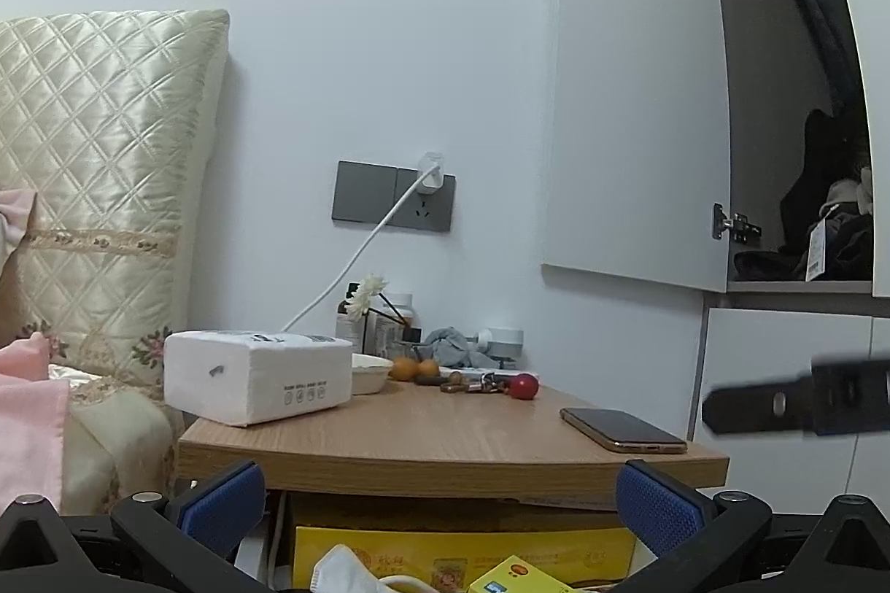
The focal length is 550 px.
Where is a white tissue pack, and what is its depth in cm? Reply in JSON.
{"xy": [238, 379], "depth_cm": 33.4}
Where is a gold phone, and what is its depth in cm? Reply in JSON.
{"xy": [618, 432], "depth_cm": 41.2}
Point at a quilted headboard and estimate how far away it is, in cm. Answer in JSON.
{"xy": [95, 109], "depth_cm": 53.4}
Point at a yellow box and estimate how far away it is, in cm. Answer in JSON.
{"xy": [444, 543], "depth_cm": 34.9}
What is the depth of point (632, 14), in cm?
79.0
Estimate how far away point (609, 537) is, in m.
0.40
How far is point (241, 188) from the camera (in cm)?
70.4
